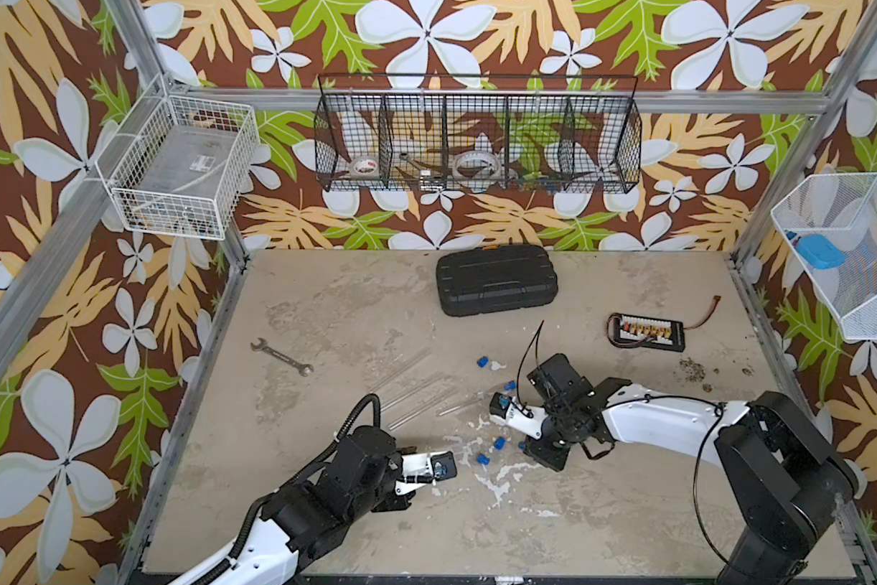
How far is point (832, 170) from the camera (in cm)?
97.1
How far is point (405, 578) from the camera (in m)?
0.819
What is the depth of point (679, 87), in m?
0.948
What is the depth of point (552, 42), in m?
0.888
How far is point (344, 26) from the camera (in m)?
0.865
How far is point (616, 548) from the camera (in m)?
0.831
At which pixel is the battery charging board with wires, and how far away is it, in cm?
(625, 329), 107.9 cm
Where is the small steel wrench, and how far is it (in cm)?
(261, 344), 107.6 cm
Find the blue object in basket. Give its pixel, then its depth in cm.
(821, 253), 87.2 cm
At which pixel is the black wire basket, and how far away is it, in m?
(412, 133), 1.018 m
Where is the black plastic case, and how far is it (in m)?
(487, 278), 1.102 m
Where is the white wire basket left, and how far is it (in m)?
(179, 162), 0.870 m
